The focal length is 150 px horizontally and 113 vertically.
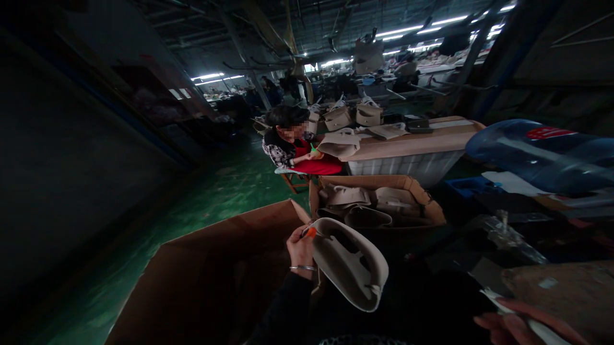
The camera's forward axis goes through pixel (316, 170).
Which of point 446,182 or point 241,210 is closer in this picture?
point 446,182

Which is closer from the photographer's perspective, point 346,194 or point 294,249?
point 294,249

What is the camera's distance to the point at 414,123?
121.0 cm

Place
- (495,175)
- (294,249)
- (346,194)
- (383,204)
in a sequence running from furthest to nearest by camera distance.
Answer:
(495,175)
(346,194)
(383,204)
(294,249)

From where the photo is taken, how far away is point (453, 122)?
3.608 ft

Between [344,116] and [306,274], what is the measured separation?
147.5cm

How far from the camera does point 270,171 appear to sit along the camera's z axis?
1879 millimetres

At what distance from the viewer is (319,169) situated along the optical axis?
1069 millimetres

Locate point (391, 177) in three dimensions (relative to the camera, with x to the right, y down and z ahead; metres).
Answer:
(0.516, 0.061, 1.027)

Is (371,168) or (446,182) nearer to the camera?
(371,168)

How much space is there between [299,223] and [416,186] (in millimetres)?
756

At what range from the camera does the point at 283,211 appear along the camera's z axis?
0.741 meters

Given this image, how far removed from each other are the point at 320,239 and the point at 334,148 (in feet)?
2.328

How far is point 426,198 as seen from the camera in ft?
2.723

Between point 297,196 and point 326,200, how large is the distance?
44.1cm

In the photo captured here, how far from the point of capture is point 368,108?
4.334 feet

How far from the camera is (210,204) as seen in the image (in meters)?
1.563

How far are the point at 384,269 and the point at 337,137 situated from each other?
2.675 ft

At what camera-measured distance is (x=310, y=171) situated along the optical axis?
1059mm

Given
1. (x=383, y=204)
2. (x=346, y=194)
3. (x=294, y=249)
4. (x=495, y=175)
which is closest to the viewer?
(x=294, y=249)

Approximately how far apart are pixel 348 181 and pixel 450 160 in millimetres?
692

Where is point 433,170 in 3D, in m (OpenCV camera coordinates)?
(0.841, -0.002, 1.075)

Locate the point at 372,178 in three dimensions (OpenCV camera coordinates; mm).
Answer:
(403, 71, 1066)
